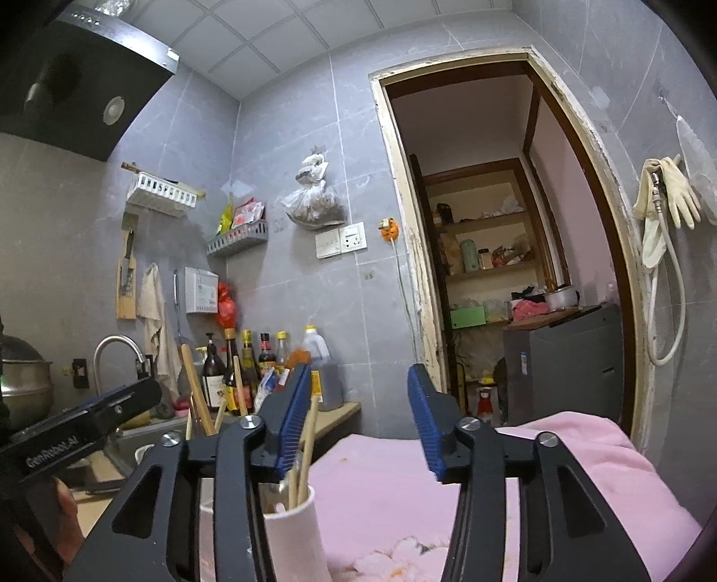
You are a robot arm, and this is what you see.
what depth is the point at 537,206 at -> 1617 mm.
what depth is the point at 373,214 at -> 826 mm.
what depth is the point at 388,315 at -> 786 mm.
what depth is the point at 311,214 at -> 815 mm.
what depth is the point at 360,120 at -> 872 mm.
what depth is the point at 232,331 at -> 793 mm.
